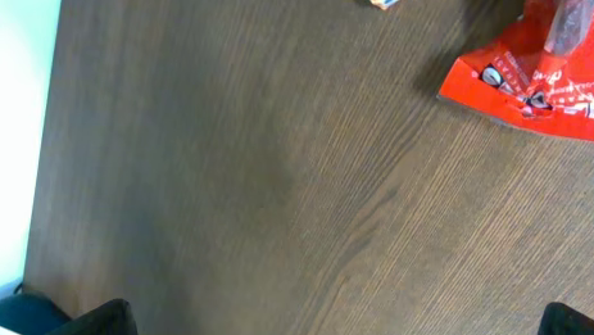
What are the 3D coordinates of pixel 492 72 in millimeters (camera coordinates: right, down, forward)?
(125, -61, 256)

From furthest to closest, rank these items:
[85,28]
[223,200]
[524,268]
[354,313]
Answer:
[85,28] → [223,200] → [354,313] → [524,268]

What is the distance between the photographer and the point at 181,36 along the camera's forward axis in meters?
0.416

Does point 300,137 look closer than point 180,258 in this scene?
Yes

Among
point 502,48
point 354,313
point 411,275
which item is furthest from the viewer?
point 354,313

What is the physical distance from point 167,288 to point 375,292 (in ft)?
0.847

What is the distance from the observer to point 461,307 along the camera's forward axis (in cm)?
33.2

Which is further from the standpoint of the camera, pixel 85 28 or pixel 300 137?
pixel 85 28

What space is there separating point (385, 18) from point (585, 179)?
187 millimetres

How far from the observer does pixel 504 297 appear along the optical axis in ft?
1.029

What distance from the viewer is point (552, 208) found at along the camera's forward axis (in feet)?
0.936

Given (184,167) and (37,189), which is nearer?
(184,167)

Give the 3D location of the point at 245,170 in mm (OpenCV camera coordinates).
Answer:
(-49, 2, 410)

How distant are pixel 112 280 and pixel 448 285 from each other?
0.419 metres

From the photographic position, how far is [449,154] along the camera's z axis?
31.4 centimetres

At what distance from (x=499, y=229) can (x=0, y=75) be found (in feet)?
1.736

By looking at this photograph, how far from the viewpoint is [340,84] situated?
1.135 feet

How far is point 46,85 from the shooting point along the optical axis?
529 millimetres

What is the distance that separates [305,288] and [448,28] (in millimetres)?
264

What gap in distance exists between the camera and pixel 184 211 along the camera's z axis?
0.461 metres

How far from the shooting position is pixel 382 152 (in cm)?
33.9

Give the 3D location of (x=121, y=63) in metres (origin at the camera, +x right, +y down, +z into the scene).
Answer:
(-0.186, -0.111, 0.463)

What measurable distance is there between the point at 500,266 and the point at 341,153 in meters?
0.157
